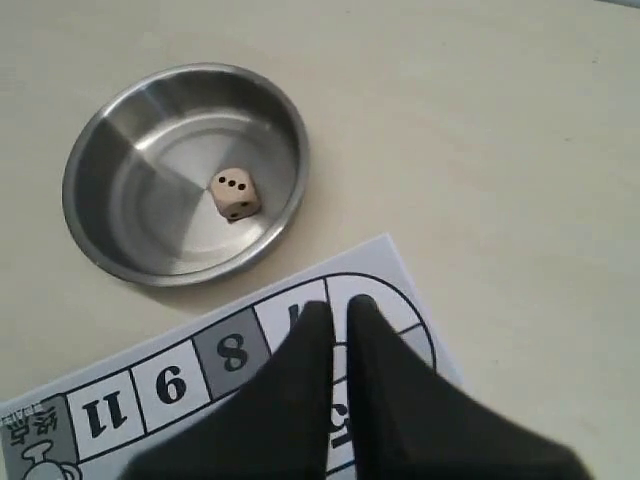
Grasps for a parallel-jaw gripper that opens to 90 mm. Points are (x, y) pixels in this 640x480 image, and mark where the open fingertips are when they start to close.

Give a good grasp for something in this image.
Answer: [[207, 211], [273, 189]]

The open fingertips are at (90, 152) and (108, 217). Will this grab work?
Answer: No

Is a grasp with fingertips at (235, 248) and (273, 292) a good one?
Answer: Yes

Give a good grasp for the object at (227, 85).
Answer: [[239, 153], [302, 108]]

